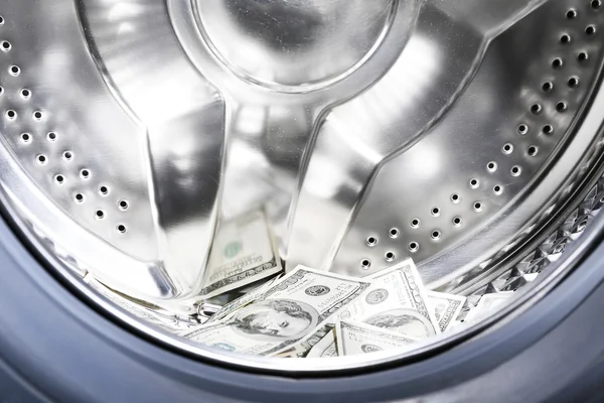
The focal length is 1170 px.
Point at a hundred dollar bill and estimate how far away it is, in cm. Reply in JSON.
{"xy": [283, 312], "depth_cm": 87.1}
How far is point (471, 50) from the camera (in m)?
0.897
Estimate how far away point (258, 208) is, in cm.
91.8
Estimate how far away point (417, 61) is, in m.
0.915
